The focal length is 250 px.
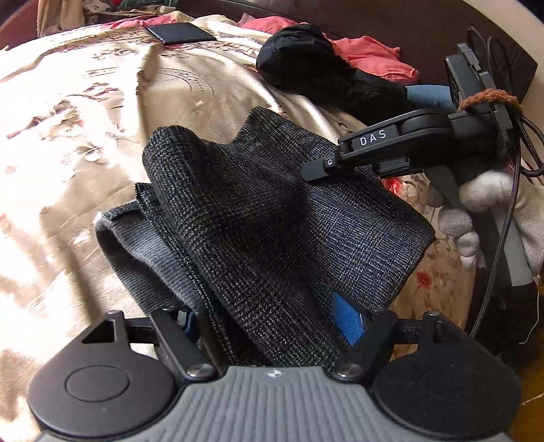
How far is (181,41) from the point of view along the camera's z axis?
529 mm

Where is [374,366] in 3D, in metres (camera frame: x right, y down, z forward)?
(0.030, 0.039, 0.063)

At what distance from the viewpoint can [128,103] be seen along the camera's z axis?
222mm

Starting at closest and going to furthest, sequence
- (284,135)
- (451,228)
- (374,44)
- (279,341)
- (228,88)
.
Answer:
(279,341) → (451,228) → (284,135) → (228,88) → (374,44)

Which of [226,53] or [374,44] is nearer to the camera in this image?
[226,53]

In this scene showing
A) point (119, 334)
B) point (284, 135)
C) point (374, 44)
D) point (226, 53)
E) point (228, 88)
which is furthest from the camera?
point (374, 44)

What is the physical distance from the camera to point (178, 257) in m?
0.117

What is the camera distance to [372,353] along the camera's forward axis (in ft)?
0.218

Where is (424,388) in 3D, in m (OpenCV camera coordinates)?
(0.038, 0.039, 0.046)

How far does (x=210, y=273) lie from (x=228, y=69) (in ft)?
1.460

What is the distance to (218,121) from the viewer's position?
0.289 meters

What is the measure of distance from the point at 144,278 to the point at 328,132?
1.062 feet

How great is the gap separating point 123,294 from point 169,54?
50.0 centimetres

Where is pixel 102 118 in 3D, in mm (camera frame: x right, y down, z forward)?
(-191, -130, 213)

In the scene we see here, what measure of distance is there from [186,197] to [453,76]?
0.631ft

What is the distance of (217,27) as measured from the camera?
61.5 centimetres

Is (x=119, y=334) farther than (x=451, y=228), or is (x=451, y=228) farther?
(x=451, y=228)

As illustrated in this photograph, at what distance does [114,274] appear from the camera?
134mm

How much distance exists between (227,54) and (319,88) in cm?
26.1

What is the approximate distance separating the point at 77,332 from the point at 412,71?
0.777 metres

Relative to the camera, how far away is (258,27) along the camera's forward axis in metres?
0.579

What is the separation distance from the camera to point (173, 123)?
9.93 inches
